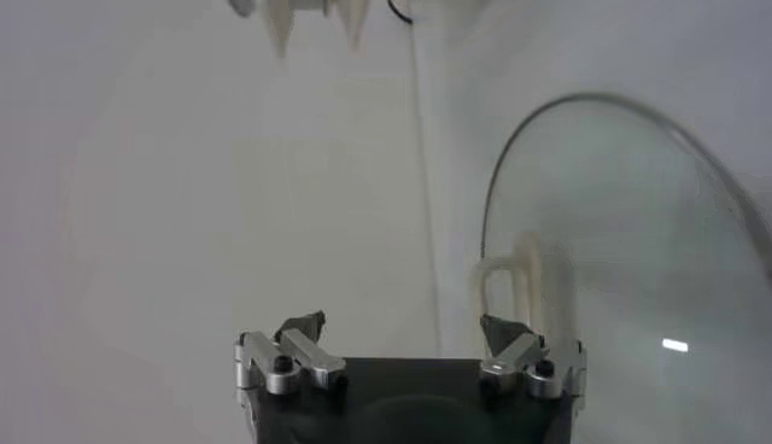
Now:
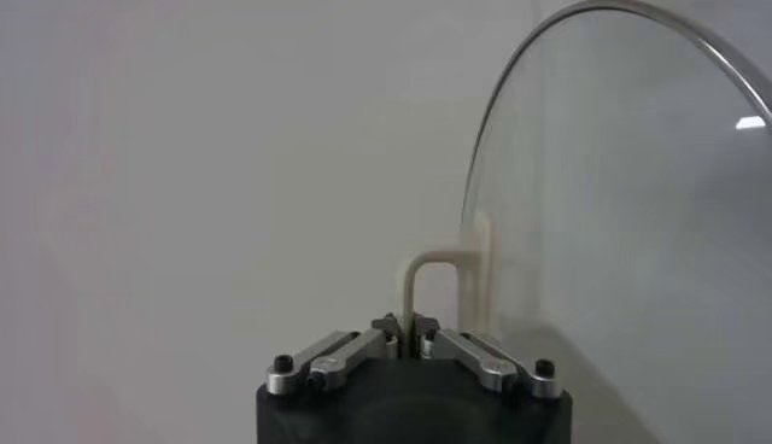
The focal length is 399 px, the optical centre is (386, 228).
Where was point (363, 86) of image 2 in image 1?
[259, 173]
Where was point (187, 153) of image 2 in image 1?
[73, 242]
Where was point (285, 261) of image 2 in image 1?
[180, 349]
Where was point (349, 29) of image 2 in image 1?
[244, 123]
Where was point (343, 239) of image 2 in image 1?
[242, 322]
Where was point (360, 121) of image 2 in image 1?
[256, 205]
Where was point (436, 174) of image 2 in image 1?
[332, 252]
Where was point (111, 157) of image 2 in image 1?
out of view
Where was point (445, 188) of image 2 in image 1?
[342, 265]
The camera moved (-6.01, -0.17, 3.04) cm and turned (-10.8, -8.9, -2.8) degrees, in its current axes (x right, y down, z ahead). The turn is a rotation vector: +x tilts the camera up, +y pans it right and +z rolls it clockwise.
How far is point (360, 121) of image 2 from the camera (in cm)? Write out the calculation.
Same point in image 1: (256, 205)
Lens distortion: small
With the camera's turn undone = (256, 205) rotated by (10.8, 8.9, 2.8) degrees = (322, 125)
Shift in x = 322 - 360 = -38 px
Pixels from centre = 322 - 386 = -64 px
Depth = (focal length · move right - pixels from centre · move ahead) / shift = (399 · (-6.01) - (-64) · 3.04) / (-38) = (-2397.99 - (-194.56)) / (-38) = -2203.43 / (-38) = 58.0 cm
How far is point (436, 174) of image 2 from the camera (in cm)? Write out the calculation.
Same point in image 1: (332, 252)
Lens distortion: small
With the camera's turn undone = (332, 252) rotated by (10.8, 8.9, 2.8) degrees = (395, 175)
Shift in x = 395 - 436 = -41 px
Pixels from centre = 395 - 386 = 9 px
Depth = (focal length · move right - pixels from centre · move ahead) / shift = (399 · (-6.01) - 9 · 3.04) / (-41) = (-2397.99 - 27.36) / (-41) = -2425.35 / (-41) = 59.2 cm
